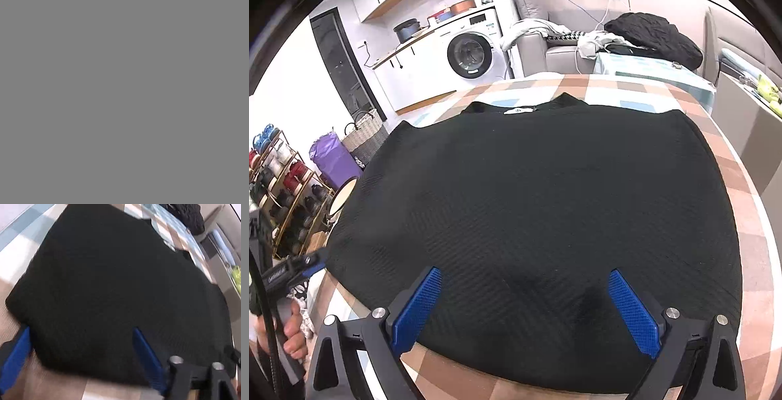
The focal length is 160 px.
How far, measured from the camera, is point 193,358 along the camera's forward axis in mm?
220

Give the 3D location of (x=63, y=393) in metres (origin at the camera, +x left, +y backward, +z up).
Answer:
(0.040, -0.107, -0.075)

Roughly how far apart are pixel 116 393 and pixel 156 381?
7.5 cm

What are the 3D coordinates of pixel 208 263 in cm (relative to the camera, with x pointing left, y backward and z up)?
(-70.8, -109.3, 27.4)

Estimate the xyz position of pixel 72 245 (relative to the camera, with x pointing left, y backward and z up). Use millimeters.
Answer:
(53, -166, 63)

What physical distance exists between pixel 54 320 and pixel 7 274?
68 millimetres

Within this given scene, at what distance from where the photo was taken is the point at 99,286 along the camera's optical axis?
16.2cm

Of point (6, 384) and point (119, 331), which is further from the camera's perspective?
point (119, 331)

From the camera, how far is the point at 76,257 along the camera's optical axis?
0.528 ft

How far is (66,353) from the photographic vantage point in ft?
0.370

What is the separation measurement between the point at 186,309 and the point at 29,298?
0.791 feet

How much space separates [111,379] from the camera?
134mm

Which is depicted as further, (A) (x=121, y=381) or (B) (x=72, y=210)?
(B) (x=72, y=210)

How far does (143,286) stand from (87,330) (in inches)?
4.23

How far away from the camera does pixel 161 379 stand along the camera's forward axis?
0.248ft

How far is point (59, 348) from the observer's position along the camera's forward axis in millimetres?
111

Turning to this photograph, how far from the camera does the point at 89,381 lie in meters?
0.126

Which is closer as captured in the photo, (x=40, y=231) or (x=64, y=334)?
(x=64, y=334)

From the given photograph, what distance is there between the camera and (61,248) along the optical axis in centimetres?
15.4

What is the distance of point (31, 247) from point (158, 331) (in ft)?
0.604

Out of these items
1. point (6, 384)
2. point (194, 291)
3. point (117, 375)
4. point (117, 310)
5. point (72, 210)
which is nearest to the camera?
point (6, 384)

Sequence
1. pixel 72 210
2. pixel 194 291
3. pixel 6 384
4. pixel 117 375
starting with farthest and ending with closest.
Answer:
pixel 194 291 > pixel 72 210 > pixel 117 375 > pixel 6 384

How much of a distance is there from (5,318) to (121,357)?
108 millimetres
